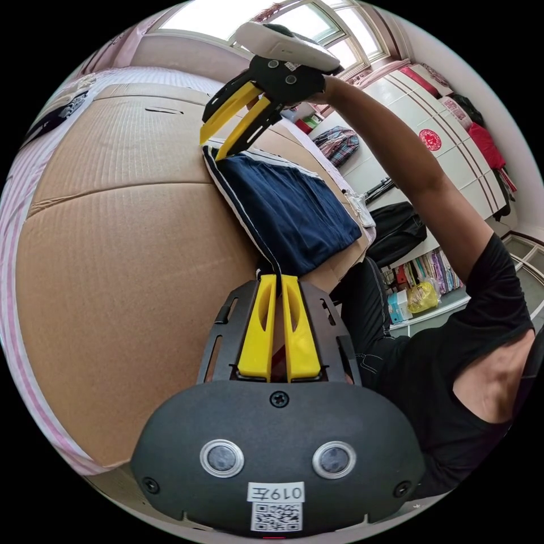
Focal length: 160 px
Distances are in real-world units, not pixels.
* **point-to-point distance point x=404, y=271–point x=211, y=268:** 352.2 cm.
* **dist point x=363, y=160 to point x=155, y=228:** 380.5 cm.
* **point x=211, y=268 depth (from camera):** 24.9 cm.
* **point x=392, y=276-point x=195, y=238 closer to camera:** Point x=195, y=238.
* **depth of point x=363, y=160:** 246.1 cm.
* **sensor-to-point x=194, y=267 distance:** 22.9 cm.
